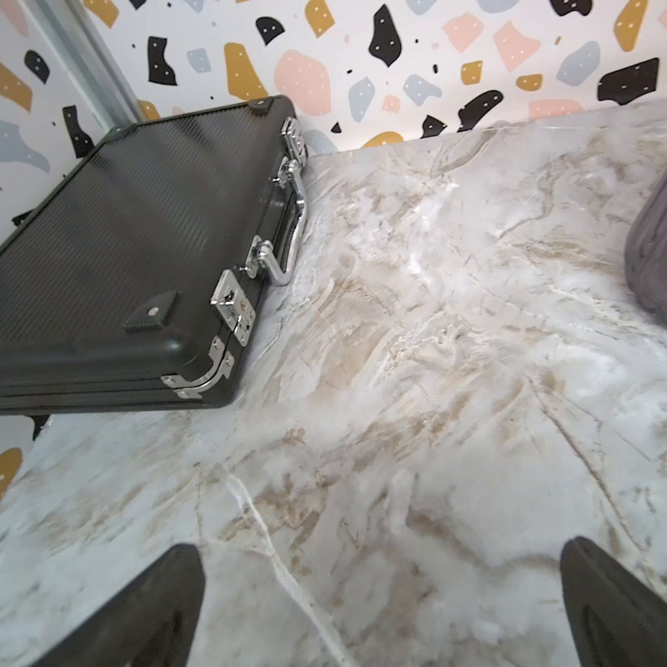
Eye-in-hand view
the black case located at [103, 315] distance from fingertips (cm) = 21.1
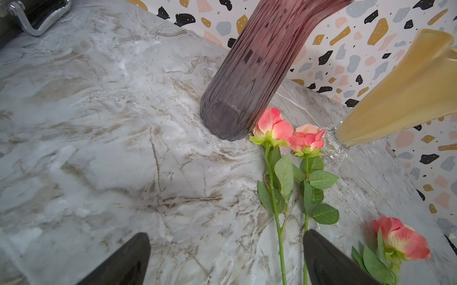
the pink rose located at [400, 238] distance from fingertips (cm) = 37.8
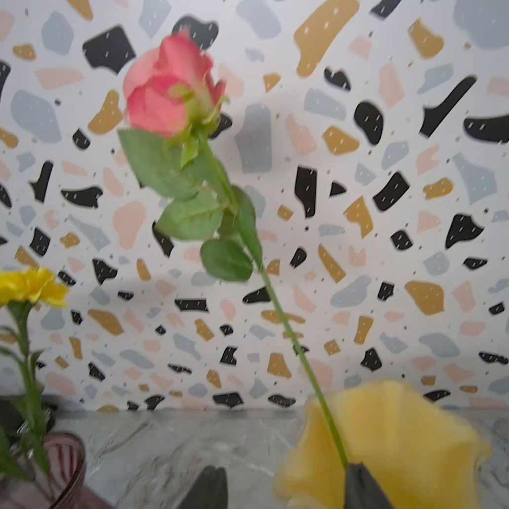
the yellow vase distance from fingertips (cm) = 21.8
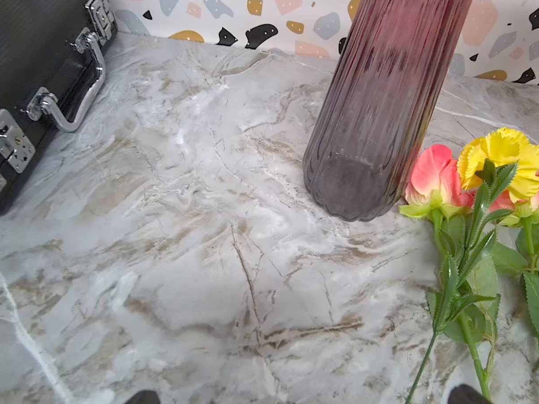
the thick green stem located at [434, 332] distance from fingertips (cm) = 17.9
